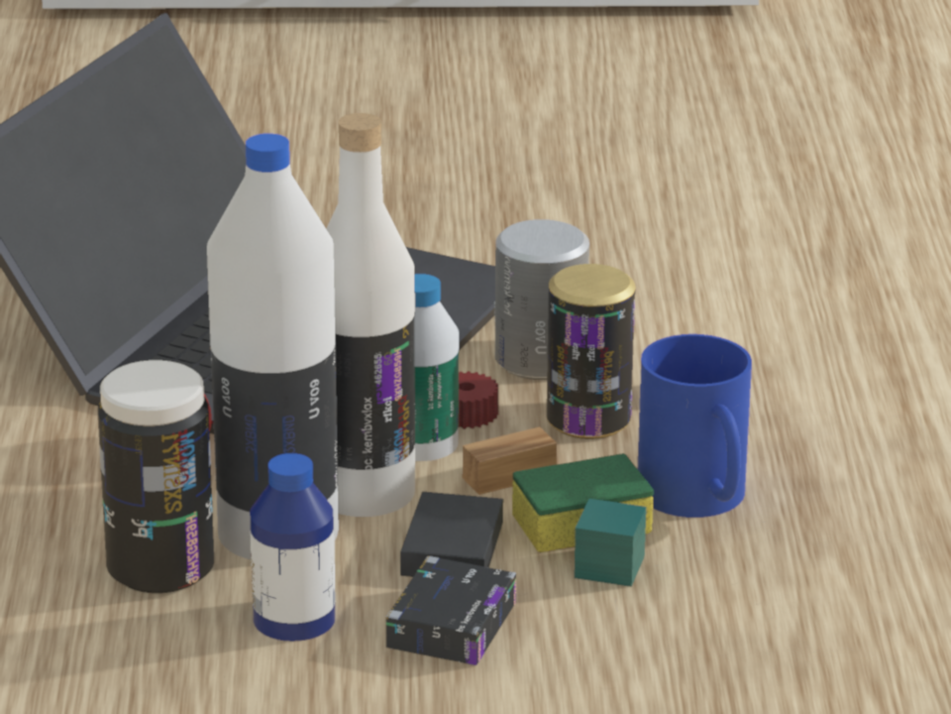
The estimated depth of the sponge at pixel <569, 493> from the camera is two hundred thirty-one centimetres.
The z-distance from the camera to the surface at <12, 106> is three hundred one centimetres.
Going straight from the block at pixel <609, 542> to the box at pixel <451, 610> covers fourteen centimetres.
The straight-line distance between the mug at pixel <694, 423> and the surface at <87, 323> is fifty-one centimetres.
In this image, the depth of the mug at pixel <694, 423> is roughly two hundred thirty-one centimetres.
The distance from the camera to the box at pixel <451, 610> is two hundred nineteen centimetres.
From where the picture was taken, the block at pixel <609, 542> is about two hundred twenty-five centimetres away.
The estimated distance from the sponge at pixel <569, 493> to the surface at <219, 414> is twenty-six centimetres.
